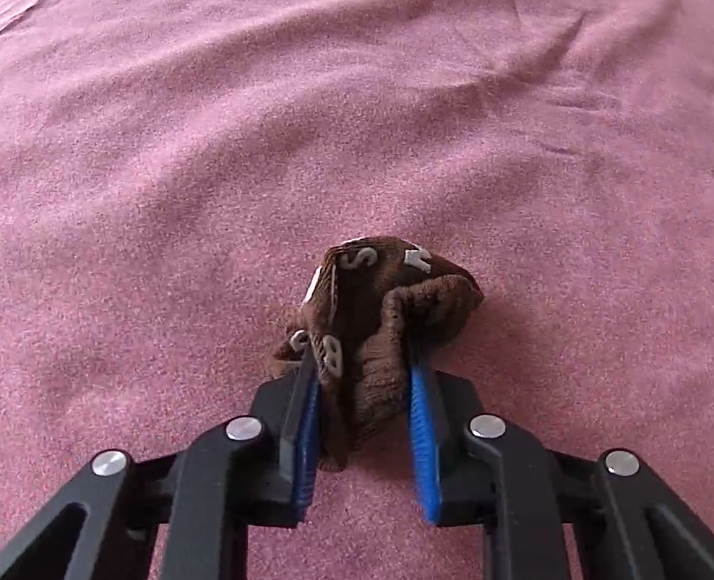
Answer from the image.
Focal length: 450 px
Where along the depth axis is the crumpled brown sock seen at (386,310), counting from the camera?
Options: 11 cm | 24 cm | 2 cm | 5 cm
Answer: 11 cm
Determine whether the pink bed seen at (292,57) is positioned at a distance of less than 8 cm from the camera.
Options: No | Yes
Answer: No
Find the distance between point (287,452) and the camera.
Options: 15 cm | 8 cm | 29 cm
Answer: 8 cm
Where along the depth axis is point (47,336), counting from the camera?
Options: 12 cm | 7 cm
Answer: 12 cm
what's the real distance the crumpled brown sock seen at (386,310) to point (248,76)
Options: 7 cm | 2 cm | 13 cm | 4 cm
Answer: 13 cm
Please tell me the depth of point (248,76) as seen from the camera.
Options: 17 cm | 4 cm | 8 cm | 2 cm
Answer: 17 cm
